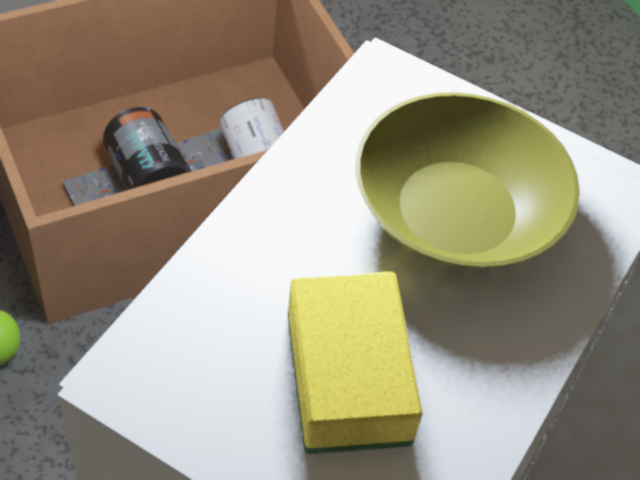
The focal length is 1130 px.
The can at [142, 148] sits 125 cm from the camera.
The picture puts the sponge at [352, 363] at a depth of 57 cm.
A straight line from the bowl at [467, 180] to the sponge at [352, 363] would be 17 cm long.
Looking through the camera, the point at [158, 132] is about 127 cm away.
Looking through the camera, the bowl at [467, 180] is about 69 cm away.
